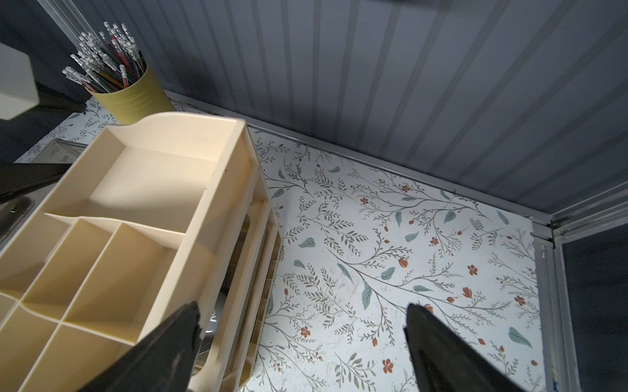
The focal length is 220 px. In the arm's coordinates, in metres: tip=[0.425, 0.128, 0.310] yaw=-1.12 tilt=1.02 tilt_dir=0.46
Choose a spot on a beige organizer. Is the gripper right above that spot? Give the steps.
Beige organizer: at (125, 247)
Spot straight below the gripper: (305, 333)
Gap right in the image ≈ -0.144 m
Gap up in the image ≈ 0.049 m
Image right, in the arm's axes = (cos(yaw), sin(yaw)) = (cos(-1.12), sin(-1.12)) = (0.436, -0.900)
Image up, in the arm's axes = (-sin(yaw), cos(yaw)) = (0.900, 0.436)
Move = gap right * image right + gap up * image up = -0.144 * (0.436, -0.900) + 0.049 * (0.900, 0.436) = (-0.019, 0.151) m
Target = tip + move = (0.425, 0.128) + (-0.019, 0.151) = (0.406, 0.279) m
Distance to move = sqrt((-0.019)^2 + 0.151^2) = 0.152 m
Lined up (within 0.02 m)? 0.152 >= 0.02, so no
